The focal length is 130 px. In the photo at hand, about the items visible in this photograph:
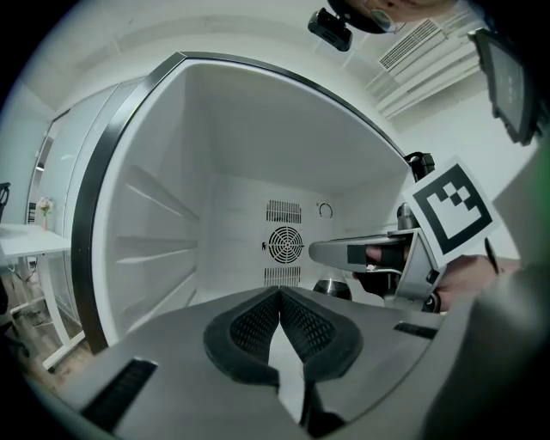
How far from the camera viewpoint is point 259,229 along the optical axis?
0.929 ft

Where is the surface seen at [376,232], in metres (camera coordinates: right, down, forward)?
(0.202, 0.024, 0.227)

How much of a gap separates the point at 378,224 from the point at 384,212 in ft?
0.089

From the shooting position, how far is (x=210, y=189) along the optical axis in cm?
25.4

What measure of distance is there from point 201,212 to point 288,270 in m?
0.229

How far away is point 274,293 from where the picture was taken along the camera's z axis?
9.6 centimetres

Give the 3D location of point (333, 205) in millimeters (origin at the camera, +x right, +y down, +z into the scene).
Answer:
(153, -42, 342)

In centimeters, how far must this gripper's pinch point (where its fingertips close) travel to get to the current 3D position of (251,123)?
17.9

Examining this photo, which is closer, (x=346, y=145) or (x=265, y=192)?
(x=346, y=145)

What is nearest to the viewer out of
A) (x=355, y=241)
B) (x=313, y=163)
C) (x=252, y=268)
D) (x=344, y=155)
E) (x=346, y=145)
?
(x=355, y=241)

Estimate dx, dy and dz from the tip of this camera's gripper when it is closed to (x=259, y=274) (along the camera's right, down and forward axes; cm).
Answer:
(-4.8, 6.4, 16.0)

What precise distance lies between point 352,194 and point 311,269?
21.1 cm

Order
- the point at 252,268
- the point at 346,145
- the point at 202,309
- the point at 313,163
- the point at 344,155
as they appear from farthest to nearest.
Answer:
the point at 252,268
the point at 313,163
the point at 344,155
the point at 346,145
the point at 202,309

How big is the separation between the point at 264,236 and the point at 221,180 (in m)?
0.155

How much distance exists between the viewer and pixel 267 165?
0.741 ft

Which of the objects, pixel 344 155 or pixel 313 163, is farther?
pixel 313 163

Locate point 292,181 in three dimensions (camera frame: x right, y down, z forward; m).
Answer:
(0.034, -0.088, 0.283)

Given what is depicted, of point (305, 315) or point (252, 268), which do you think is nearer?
point (305, 315)

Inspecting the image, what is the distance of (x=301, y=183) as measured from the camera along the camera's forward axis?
28.9 cm

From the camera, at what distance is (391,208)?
0.659ft

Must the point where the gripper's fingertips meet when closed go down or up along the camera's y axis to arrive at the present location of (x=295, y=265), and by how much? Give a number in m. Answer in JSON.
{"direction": "down", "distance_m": 0.053}

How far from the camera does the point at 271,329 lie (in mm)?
84

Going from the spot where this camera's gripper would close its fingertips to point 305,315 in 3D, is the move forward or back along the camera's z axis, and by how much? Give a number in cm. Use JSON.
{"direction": "back", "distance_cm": 3.7}

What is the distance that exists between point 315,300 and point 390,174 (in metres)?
0.270

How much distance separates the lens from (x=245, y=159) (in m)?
0.208

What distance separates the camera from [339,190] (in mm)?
304

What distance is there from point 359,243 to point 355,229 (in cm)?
18.8
